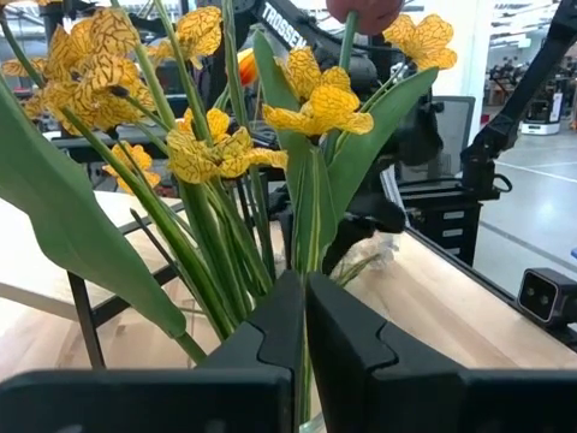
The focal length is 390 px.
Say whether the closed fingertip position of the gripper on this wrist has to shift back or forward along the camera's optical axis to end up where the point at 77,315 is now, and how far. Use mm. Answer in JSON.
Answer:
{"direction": "forward", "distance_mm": 93}

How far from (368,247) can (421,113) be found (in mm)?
241

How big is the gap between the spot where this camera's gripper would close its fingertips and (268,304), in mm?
30

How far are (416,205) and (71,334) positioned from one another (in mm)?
702

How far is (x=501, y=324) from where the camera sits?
0.434 m

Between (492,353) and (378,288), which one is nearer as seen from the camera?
(492,353)

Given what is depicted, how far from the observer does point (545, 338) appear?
1.359ft

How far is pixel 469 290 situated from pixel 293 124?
0.463 meters

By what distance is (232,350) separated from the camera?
0.203ft

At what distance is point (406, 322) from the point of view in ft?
1.457

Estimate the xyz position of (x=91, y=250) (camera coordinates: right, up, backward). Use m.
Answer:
(-0.055, -0.010, -0.105)

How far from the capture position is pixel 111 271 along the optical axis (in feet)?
0.363

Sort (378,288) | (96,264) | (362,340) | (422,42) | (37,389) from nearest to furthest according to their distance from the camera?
(37,389) < (362,340) < (96,264) < (422,42) < (378,288)

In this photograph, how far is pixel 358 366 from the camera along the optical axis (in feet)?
0.203

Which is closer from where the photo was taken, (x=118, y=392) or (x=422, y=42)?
(x=118, y=392)

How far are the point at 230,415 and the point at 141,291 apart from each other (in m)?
0.094

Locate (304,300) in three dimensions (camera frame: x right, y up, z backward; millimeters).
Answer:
(4, -19, -90)

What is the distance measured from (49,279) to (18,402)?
24.6cm

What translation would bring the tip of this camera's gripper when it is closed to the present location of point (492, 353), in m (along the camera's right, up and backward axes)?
(0.193, -0.112, -0.274)

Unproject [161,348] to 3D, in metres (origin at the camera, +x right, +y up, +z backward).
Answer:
(-0.133, -0.138, -0.397)

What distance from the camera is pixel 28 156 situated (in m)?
0.084

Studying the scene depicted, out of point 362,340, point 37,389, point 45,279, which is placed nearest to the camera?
point 37,389

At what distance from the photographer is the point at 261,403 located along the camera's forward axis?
0.035 metres

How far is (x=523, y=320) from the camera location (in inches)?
17.55

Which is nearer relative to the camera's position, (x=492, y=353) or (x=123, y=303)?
(x=123, y=303)

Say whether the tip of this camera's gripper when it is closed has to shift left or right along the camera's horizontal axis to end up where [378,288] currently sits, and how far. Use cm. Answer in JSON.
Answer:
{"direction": "right", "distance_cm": 11.4}

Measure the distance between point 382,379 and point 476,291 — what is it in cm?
51.1
